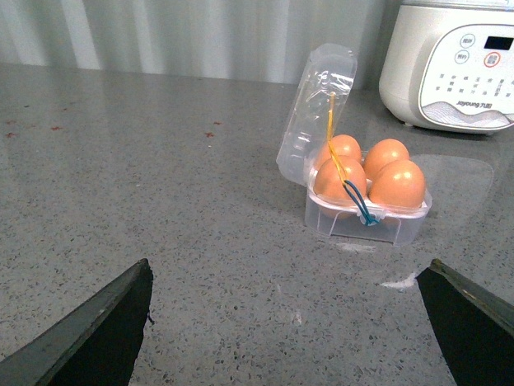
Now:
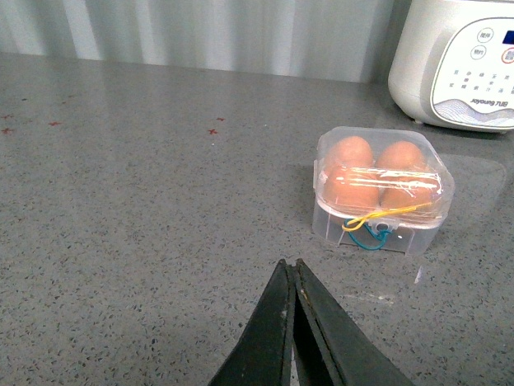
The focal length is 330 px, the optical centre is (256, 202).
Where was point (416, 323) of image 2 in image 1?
[402, 305]
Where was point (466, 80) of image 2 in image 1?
[451, 83]
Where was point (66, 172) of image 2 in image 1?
[68, 173]
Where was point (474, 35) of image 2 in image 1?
[457, 40]
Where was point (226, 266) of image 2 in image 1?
[222, 256]
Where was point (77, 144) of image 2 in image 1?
[79, 147]
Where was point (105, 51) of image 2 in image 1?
[105, 61]
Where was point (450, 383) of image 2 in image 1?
[433, 357]
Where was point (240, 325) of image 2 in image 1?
[235, 308]
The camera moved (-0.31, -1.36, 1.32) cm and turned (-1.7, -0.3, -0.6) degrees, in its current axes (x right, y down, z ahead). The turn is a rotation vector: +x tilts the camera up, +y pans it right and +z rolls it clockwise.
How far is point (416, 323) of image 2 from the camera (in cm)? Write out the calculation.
Match in image 1: (402, 305)
Lens distortion: small
Without the rotation = (402, 305) rotated by (1.7, 0.3, 0.6) degrees = (402, 296)
Disparity in y = 296 - 323 = -27 px
Pixels from centre = 296 - 202 = 94 px
Depth = (focal length · move down - pixels from centre · move ahead) / disparity = (330 · (-1.36) - 94 · 1.32) / (-27) = (-448.8 - 124.08) / (-27) = -572.88 / (-27) = 21.2 cm
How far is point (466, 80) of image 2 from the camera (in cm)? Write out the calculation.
Match in image 1: (451, 83)
Lens distortion: small
Without the rotation = (451, 83) rotated by (1.7, 0.3, 0.6) degrees = (457, 74)
Disparity in x = 457 - 466 = -9 px, too small to triangulate
Depth ≈ 42.4 cm
